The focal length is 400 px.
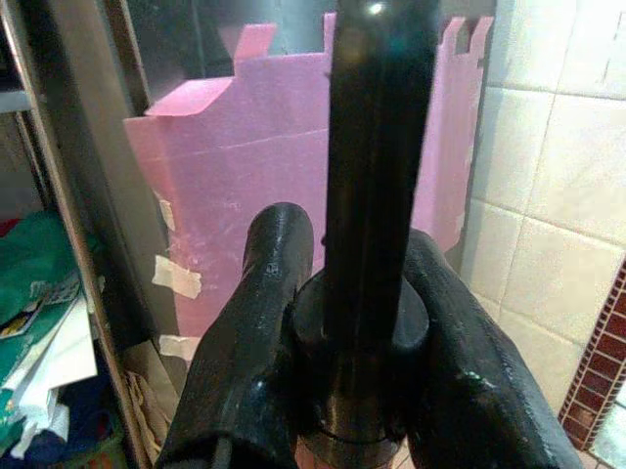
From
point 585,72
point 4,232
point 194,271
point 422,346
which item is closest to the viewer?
point 422,346

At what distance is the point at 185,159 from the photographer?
37.3cm

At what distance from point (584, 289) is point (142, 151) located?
30.63 inches

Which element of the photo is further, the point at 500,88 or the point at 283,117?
the point at 500,88

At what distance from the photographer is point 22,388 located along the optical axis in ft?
1.773

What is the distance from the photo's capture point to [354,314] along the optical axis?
0.056 metres

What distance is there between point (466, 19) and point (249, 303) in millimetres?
690

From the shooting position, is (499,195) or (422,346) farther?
(499,195)

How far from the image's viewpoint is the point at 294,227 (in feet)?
0.303

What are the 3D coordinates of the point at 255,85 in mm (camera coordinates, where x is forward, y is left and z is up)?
(400, 62, 149)

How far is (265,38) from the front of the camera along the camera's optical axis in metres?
0.394

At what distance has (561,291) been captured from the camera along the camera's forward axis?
2.535 ft

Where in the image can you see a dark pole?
[377,155]

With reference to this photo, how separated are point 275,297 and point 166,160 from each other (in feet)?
1.091

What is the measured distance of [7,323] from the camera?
588 millimetres

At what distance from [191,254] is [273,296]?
0.365 meters

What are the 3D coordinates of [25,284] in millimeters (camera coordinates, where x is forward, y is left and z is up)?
(627, 461, -82)

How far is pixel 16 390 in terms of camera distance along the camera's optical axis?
21.02 inches
